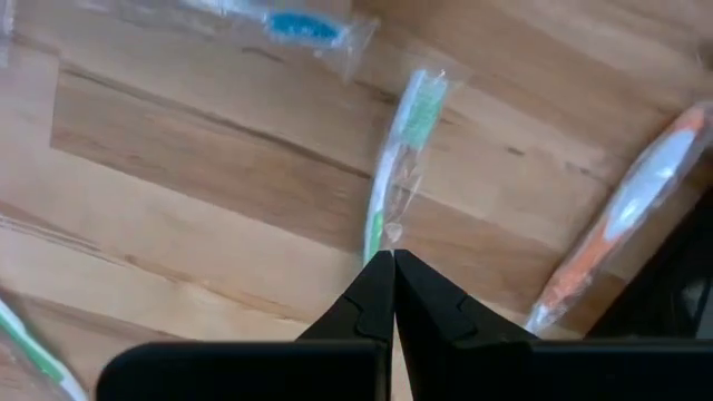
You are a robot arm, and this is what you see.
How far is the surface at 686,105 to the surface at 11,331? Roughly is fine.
Roughly 35 centimeters in a straight line.
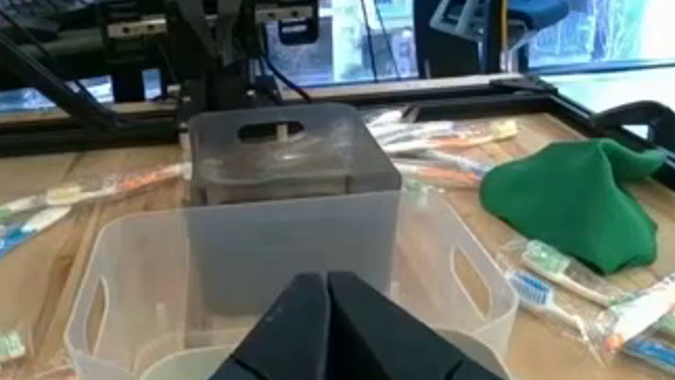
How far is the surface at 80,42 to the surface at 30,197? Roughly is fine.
Roughly 44 centimeters in a straight line.
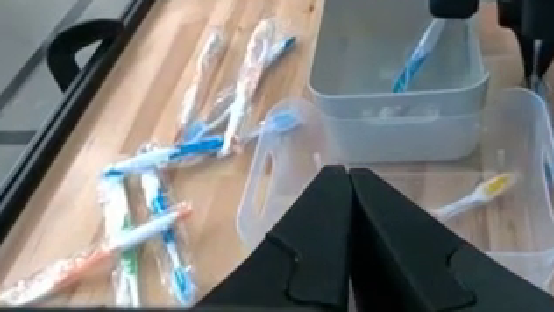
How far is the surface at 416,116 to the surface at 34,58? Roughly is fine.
Roughly 260 centimeters in a straight line.
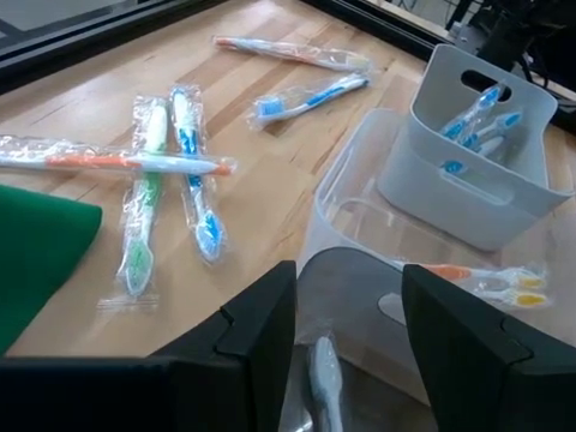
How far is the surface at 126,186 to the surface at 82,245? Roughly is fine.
Roughly 6 centimeters in a straight line.
